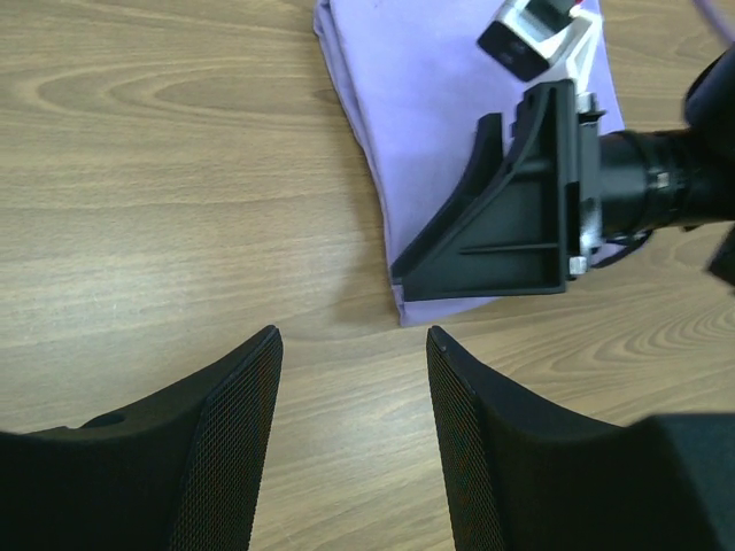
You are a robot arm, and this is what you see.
Operator: What's the distance from my viewpoint to the point at (371, 454)? (Unit: mm) Digits only.
Robot: 284
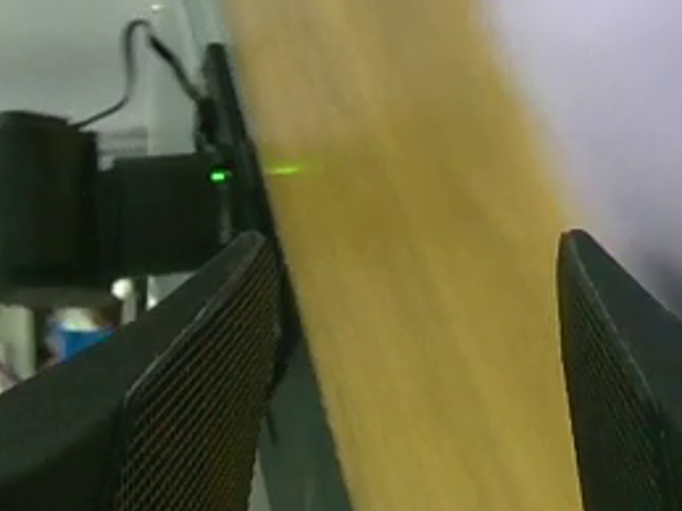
Operator: What's the distance from my viewpoint to the point at (327, 17)? (Unit: mm) Digits only.
Robot: 385
